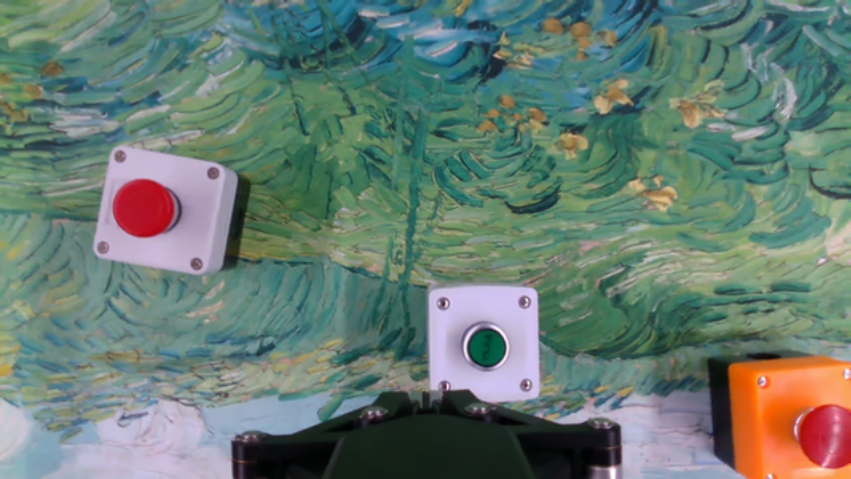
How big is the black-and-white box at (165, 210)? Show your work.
True size ≈ 7.0 cm
Edge pixels: (155, 268), (175, 158)
Size in pixels = √((175 - 155)² + (268 - 158)²) = 112 px
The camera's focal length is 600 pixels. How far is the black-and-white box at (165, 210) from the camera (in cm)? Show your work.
Depth = focal length · true size / size in pixels = 600 · 7.0 / 112 = 37.5 cm
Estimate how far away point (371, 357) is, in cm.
45.2
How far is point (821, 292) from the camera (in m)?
0.47
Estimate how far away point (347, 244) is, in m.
0.45
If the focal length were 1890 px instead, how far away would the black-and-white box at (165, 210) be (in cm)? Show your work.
Depth = focal length · true size / size in pixels = 1890 · 7.0 / 112 = 118.1 cm
